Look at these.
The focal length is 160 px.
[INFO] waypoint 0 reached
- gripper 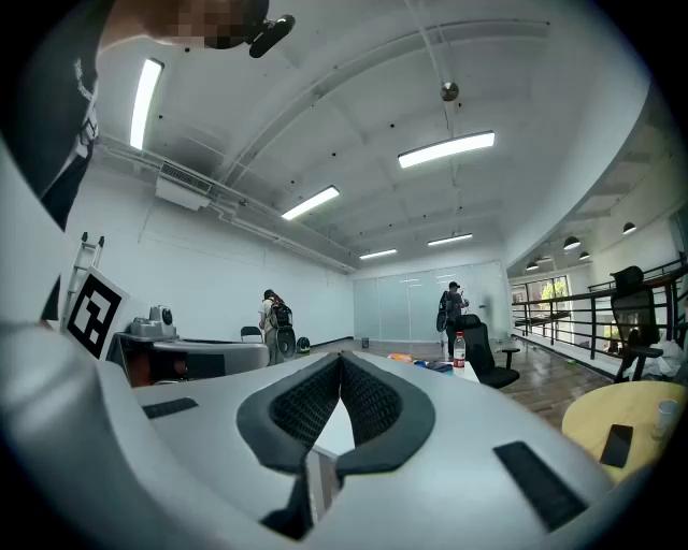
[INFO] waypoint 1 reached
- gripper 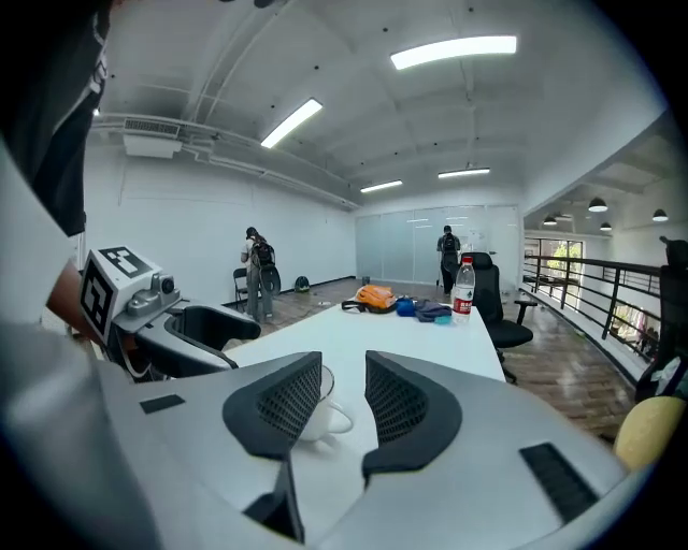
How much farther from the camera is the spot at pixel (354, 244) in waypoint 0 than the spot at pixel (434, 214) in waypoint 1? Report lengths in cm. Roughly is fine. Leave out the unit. 146
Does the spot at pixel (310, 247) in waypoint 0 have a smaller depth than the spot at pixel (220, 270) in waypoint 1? No
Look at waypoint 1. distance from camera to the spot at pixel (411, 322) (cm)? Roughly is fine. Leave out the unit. 54
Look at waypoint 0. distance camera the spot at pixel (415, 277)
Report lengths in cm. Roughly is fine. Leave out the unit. 556
